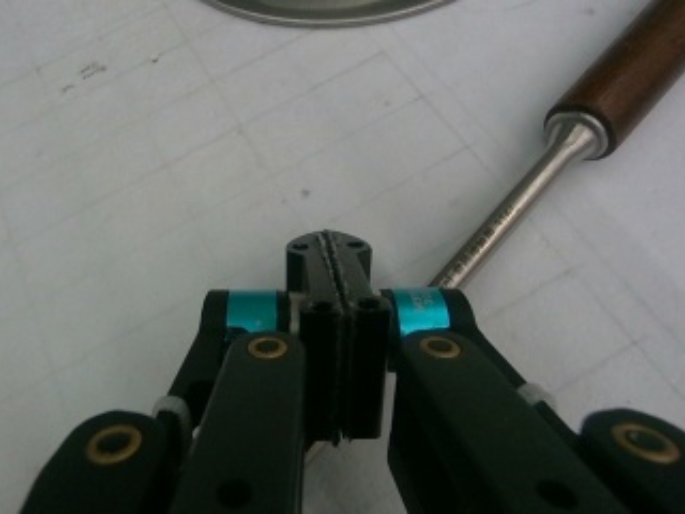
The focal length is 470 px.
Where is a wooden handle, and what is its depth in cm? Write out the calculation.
Location: (621, 86)
Edges: (617, 41), (668, 87)
Size in pixels = √((668 - 617)² + (87 - 41)²) = 69 px
True size ≈ 1.6 cm
Distance from the camera = focal length × true size / size in pixels = 470 × 1.6 / 69 = 10.9 cm
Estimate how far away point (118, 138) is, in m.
0.136
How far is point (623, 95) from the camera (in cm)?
10.5
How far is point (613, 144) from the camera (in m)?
0.106
